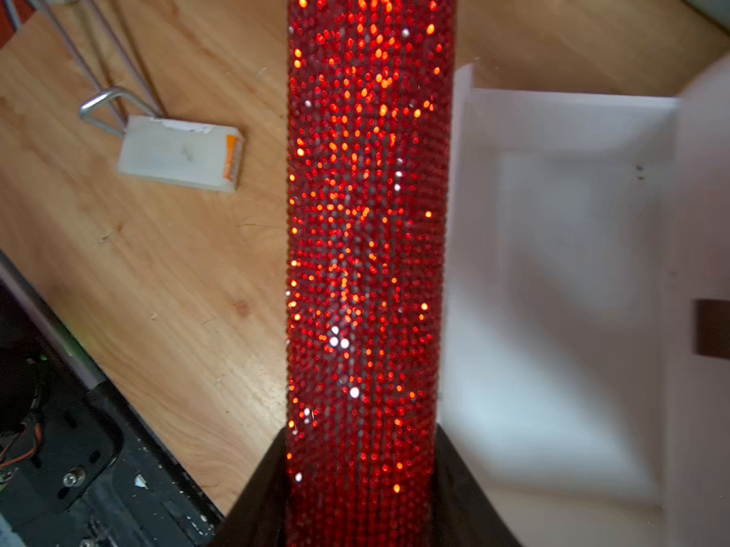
point x=74, y=526 further than 100 mm from cam
Format: JSON Answer: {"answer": true}
Which is farther from the spot the photo was taken from, point x=131, y=210 or point x=352, y=175? Format: JSON Answer: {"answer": "point x=131, y=210"}
I'd like the distance from the camera to point x=52, y=140. Answer in mm. Format: JSON Answer: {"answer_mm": 281}
